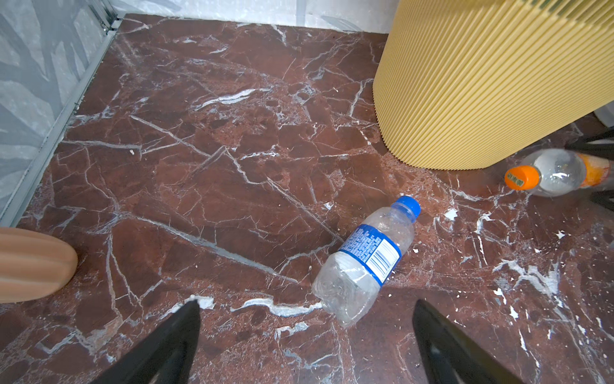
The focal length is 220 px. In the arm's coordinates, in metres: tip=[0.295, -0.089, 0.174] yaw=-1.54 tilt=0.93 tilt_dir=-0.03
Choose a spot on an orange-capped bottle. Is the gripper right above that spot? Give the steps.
Orange-capped bottle: at (558, 173)
Spot straight below the gripper: (291, 310)
Gap right in the picture ≈ 0.348 m
Gap up in the picture ≈ 0.147 m
Picture right, in the arm's axes = (cos(yaw), sin(yaw)) = (cos(-1.54), sin(-1.54)) = (0.031, -1.000)
Picture up, in the arm's axes = (-sin(yaw), cos(yaw)) = (1.000, 0.031)
Move = gap right × picture right + gap up × picture up = 0.348 × (0.031, -1.000) + 0.147 × (1.000, 0.031) = (0.158, -0.343) m
Target = tip + move = (0.295, -0.089) + (0.158, -0.343) = (0.453, -0.432) m
Length of the move = √(0.158² + (-0.343)²) = 0.378 m
Lined up (within 0.02 m)? 0.378 ≥ 0.02, so no
